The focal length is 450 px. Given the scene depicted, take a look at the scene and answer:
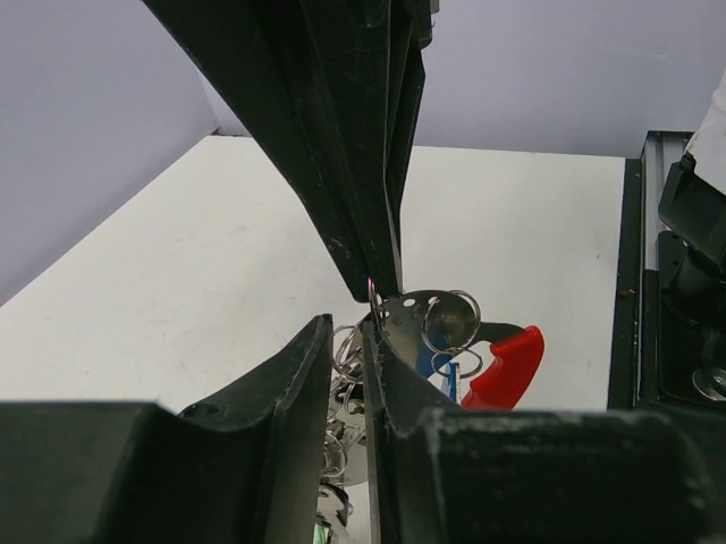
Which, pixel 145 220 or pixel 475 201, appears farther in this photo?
pixel 145 220

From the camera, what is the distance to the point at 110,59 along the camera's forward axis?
2.185 ft

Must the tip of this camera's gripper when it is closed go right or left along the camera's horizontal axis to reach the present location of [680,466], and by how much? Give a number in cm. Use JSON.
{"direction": "right", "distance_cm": 2.8}

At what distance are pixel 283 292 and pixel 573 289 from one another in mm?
302

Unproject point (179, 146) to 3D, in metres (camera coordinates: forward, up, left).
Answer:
(0.812, 0.239, 0.331)

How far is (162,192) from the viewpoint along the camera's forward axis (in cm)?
71.8

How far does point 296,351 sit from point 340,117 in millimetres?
56

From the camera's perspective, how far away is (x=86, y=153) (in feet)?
2.171

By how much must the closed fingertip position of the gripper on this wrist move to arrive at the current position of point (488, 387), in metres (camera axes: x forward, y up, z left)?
(0.036, -0.029, -0.058)

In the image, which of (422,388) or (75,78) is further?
(75,78)

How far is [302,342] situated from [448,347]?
0.195 ft

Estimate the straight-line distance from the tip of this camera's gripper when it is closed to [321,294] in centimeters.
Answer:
34.2

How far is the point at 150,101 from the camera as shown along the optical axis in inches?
29.14

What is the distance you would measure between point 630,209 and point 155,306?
21.96 inches

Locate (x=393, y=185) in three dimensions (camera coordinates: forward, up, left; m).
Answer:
(0.131, 0.027, -0.010)

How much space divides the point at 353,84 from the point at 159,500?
8.8cm

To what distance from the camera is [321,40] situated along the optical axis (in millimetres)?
91

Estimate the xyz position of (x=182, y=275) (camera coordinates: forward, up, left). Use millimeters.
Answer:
(555, 1, 223)

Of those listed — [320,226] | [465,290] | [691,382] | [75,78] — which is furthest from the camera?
[75,78]

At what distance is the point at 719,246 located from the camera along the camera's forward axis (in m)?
0.297

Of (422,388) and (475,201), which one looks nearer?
(422,388)

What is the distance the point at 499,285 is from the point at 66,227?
0.617m

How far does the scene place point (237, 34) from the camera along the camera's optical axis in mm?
91

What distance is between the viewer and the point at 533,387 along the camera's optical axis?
36.7 centimetres

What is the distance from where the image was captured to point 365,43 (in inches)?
3.64

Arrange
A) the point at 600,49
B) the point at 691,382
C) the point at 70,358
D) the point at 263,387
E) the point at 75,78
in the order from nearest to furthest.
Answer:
1. the point at 263,387
2. the point at 691,382
3. the point at 70,358
4. the point at 600,49
5. the point at 75,78

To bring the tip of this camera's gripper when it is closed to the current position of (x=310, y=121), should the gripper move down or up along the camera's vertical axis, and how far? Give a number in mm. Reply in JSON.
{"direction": "up", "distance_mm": 54}
